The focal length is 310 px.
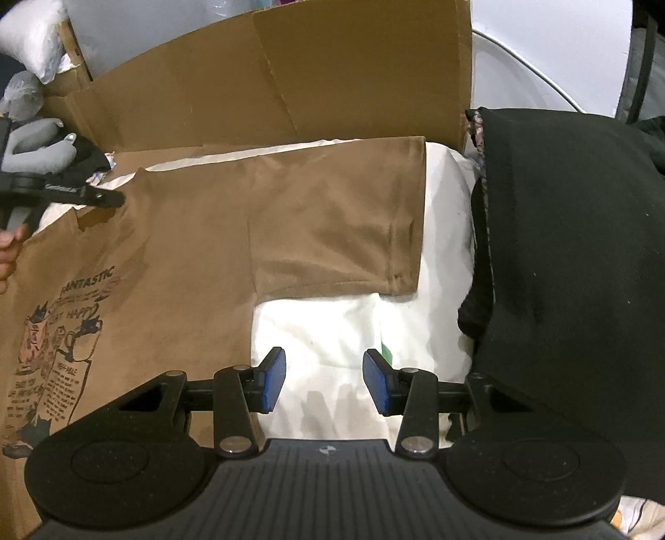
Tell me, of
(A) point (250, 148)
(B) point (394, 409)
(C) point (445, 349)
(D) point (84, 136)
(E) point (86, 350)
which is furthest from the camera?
(D) point (84, 136)

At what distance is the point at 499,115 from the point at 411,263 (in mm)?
140

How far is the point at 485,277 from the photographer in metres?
0.17

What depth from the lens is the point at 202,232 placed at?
306 millimetres

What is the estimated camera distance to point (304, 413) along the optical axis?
190mm

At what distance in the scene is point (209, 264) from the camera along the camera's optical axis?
276mm

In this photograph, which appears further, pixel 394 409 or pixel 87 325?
pixel 87 325

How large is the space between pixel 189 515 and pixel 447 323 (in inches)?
8.02

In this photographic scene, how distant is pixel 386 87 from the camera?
0.30m

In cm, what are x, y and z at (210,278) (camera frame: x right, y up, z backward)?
(-10.7, 0.5, -26.6)

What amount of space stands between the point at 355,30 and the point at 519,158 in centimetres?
23.1

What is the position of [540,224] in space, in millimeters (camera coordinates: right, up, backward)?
(120, 34, -141)

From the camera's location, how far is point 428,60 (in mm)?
248

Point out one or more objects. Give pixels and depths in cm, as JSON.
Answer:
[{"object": "brown T-shirt", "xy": [174, 266], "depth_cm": 28.4}, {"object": "white sheet", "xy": [333, 332], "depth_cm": 22.5}]

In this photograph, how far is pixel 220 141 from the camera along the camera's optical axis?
481mm

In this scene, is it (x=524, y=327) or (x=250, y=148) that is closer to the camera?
(x=524, y=327)

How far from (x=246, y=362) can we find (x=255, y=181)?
22.4cm

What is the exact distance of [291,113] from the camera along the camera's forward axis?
1.253 ft
